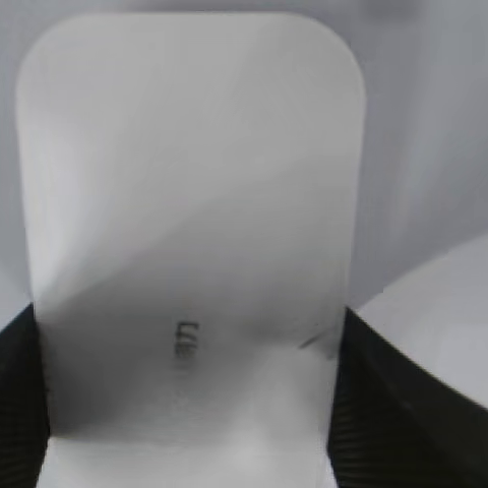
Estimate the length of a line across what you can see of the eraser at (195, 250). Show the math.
Actual span ≈ 6.1 cm
Opposite edges: (28, 250), (351, 250)
Span in the image = 351 - 28 = 323 px
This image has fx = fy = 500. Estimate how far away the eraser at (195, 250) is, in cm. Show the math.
Depth = focal length × actual span / span in the image = 500 × 6.1 / 323 = 9.4 cm
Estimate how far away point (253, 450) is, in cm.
10.5
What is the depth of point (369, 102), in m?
0.107
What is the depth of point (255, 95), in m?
0.085
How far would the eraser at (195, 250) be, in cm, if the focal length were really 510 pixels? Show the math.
Depth = focal length × actual span / span in the image = 510 × 6.1 / 323 = 9.6 cm
